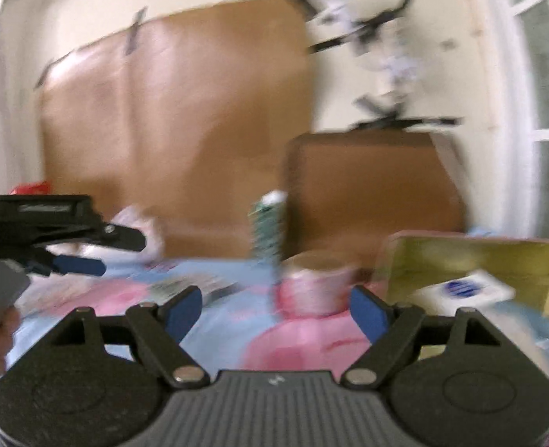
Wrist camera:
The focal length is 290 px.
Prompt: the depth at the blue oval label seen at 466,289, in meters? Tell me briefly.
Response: Looks like 0.294 m.

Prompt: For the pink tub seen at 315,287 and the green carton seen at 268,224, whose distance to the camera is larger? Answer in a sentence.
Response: The green carton sits farther back.

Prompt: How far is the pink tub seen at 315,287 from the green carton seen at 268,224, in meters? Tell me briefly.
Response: Looks like 0.207 m.

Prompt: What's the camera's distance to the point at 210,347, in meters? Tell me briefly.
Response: Approximately 0.263 m.

